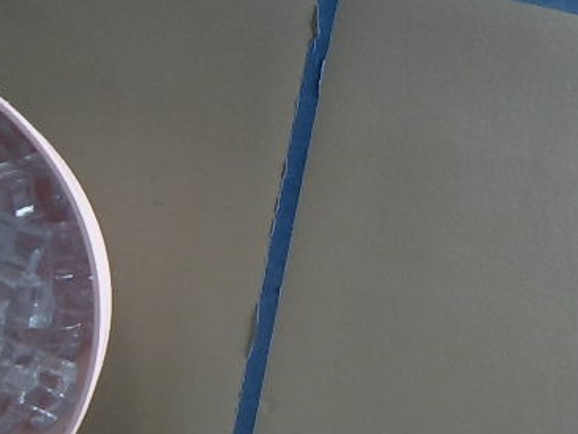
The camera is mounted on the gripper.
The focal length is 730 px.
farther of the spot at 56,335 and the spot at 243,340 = the spot at 243,340
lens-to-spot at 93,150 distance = 14.7 in
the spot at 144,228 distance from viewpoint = 14.7 in
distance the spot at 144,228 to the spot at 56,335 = 2.9 in
